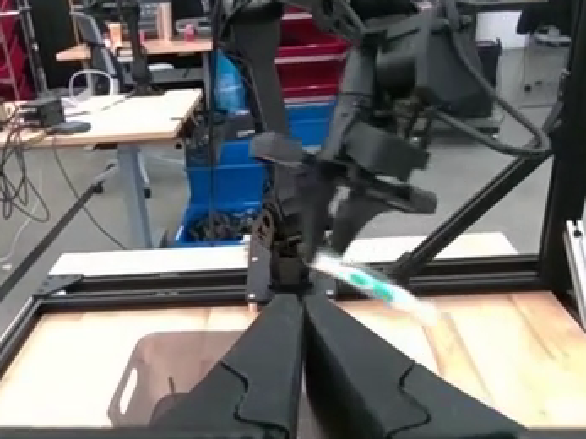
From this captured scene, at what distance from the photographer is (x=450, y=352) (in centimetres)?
65.7

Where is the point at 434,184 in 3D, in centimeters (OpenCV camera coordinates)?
(84.3, -20.7, 335.8)

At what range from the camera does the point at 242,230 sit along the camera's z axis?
2.461 meters

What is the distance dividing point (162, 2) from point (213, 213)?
264.1 centimetres

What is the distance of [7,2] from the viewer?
14.745 ft

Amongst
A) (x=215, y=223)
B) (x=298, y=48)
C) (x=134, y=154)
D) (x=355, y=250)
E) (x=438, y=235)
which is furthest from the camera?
(x=298, y=48)

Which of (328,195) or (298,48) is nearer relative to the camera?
(328,195)

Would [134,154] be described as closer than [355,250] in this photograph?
No

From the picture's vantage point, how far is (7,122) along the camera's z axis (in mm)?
2089

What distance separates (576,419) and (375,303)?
27.6 cm

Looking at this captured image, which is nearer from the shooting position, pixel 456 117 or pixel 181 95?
pixel 456 117

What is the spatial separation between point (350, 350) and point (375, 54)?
46.1 cm

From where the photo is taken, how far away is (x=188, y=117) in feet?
7.079

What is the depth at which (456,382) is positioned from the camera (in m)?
0.608

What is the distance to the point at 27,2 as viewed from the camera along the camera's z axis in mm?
4552

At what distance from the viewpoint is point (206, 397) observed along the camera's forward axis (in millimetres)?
65

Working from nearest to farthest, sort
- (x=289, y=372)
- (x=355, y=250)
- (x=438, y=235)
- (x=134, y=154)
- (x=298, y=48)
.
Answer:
1. (x=289, y=372)
2. (x=438, y=235)
3. (x=355, y=250)
4. (x=134, y=154)
5. (x=298, y=48)

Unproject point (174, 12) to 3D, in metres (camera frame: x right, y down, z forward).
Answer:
(-1.008, -1.755, 4.591)

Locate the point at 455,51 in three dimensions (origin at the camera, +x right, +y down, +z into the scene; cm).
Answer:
(13.5, -14.1, 47.2)

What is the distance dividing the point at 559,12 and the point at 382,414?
172.16 inches

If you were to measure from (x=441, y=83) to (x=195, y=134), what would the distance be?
6.437 feet

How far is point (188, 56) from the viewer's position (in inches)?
151.03

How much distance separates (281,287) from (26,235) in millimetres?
2725
